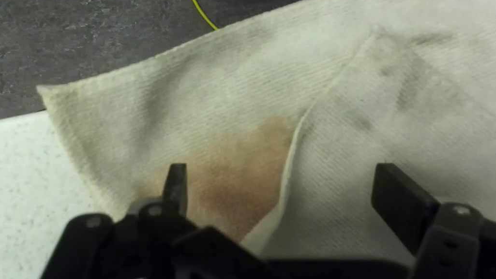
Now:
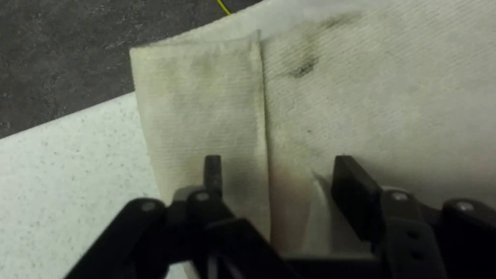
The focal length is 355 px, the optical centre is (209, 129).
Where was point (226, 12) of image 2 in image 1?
[198, 10]
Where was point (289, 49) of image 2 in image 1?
[341, 67]
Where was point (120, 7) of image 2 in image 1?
out of view
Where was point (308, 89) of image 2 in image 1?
[354, 110]
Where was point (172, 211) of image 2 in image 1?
on the gripper
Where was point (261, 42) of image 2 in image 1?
[312, 55]
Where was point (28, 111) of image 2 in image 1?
out of view
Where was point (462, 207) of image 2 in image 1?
on the gripper
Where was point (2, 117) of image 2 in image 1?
out of view
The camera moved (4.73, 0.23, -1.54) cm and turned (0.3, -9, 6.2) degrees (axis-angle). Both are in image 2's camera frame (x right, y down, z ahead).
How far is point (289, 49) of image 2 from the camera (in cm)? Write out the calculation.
Same point in image 1: (341, 67)
Lens distortion: small
Corrected for the turn = (341, 67) rotated by (-0.3, 9, -6.2) degrees = (400, 46)
Disparity in x = 400 − 289 = 111 px
Pixels from centre = 400 − 209 = 191 px
Depth = (focal length × move right − pixels from centre × move ahead) / disparity = (355 × 4.73 − 191 × (-1.54)) / 111 = (1679.15 − (-294.14)) / 111 = 1973.29 / 111 = 17.8 cm
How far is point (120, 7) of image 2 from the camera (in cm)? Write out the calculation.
Same point in image 1: out of view, so can't triangulate
Depth by eye ≈ 115.3 cm
